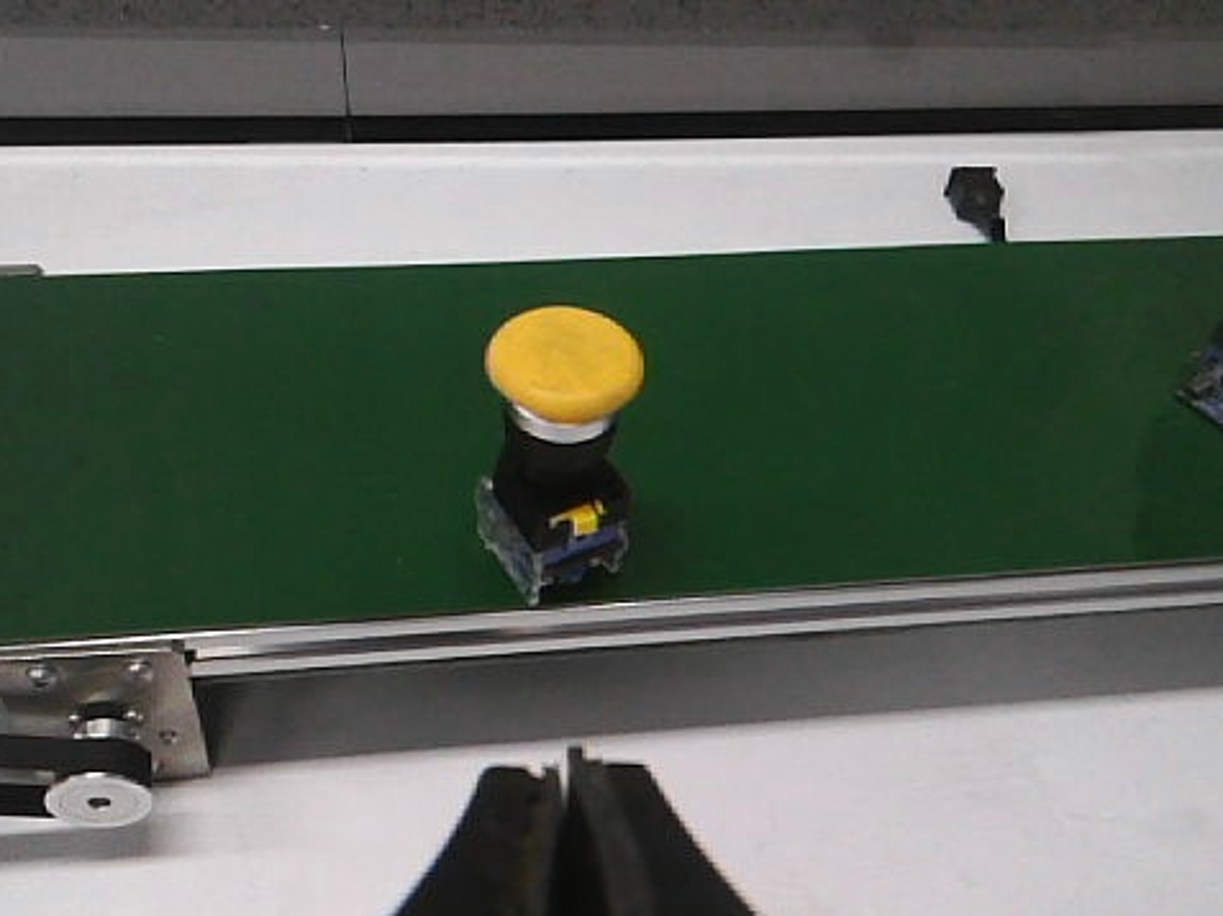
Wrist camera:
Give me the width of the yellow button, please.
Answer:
3.7 cm.
